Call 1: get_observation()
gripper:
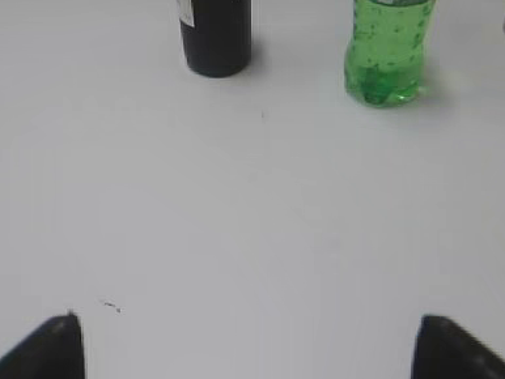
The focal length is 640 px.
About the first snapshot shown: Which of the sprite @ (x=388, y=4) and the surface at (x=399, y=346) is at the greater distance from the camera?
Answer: the sprite @ (x=388, y=4)
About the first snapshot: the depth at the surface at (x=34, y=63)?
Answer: 53.2 cm
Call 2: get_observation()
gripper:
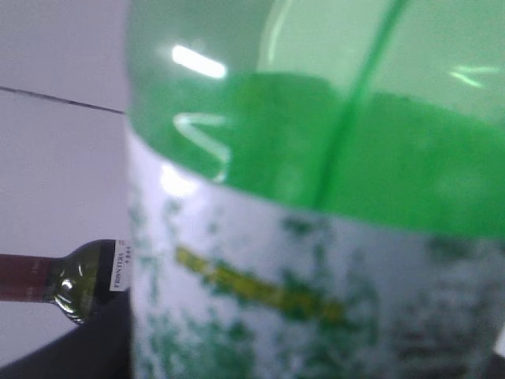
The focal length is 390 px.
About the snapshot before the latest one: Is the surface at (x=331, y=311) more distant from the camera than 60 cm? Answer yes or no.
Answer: no
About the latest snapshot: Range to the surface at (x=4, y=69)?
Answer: 34.4 cm
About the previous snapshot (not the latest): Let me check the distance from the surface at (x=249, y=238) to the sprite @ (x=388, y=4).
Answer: 18.0 cm
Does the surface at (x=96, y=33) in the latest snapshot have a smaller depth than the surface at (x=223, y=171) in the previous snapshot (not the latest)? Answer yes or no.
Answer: yes
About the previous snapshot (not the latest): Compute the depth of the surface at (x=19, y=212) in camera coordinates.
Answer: 41.9 cm
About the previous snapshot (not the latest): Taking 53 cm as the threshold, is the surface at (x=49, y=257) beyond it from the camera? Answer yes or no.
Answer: no
